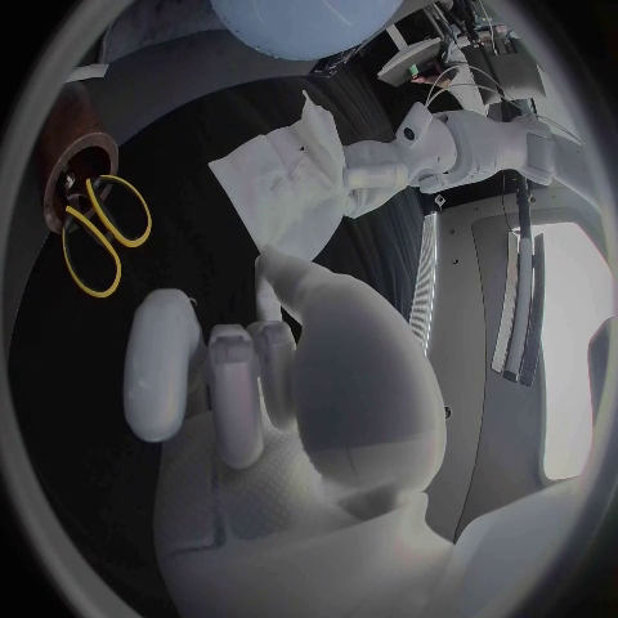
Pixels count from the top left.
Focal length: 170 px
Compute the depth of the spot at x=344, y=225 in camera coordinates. Approximately 3.1 ft.
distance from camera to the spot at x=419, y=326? Approximately 4.7 ft.
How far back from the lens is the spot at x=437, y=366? Approximately 4.0 ft.
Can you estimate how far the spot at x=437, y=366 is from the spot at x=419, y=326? Approximately 1.2 ft.
